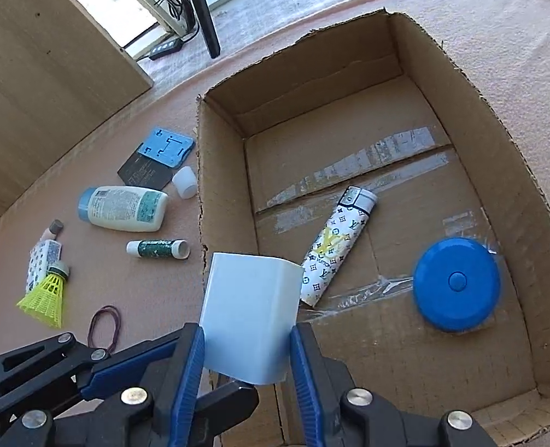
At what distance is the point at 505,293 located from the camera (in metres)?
0.153

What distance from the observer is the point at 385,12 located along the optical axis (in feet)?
0.650

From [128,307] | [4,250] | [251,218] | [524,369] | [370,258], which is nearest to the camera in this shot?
[524,369]

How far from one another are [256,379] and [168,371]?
0.116ft

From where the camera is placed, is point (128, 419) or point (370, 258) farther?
point (370, 258)

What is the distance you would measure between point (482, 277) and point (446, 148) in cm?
9.5

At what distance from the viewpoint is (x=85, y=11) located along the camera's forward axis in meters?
0.334

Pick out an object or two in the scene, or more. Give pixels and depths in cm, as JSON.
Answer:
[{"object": "white charger plug", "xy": [249, 315], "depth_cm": 11.6}, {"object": "patterned lighter", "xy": [337, 250], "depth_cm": 20.2}, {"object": "blue disc", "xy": [457, 285], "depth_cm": 15.5}, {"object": "box", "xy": [512, 161], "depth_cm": 13.3}]

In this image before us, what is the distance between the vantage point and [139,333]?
269mm

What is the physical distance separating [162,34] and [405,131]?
46.2 centimetres

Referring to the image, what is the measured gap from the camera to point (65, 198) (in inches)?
17.33

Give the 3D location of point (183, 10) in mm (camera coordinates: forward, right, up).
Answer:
(421, -128, 323)

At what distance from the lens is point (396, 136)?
8.81 inches

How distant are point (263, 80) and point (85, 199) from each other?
24.8cm

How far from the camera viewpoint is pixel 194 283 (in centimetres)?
26.2

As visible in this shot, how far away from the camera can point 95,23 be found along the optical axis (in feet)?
1.145

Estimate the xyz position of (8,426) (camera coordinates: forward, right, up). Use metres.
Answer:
(0.086, -0.108, -0.082)

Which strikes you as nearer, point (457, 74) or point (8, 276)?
point (457, 74)
